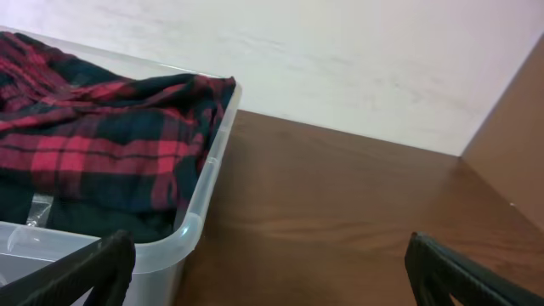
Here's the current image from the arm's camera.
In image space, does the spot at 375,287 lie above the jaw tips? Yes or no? no
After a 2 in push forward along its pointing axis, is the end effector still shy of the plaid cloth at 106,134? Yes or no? yes
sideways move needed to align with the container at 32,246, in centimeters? 10 cm left
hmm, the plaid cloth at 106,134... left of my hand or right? left
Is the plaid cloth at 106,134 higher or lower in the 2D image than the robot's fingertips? higher
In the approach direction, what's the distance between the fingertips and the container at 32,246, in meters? 0.02 m
